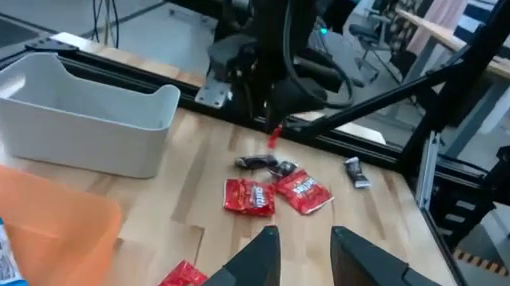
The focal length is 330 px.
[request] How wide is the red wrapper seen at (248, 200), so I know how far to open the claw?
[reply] 7.0 cm
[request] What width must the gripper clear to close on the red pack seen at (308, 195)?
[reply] 7.1 cm
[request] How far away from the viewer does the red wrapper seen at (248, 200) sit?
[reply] 44.0 cm
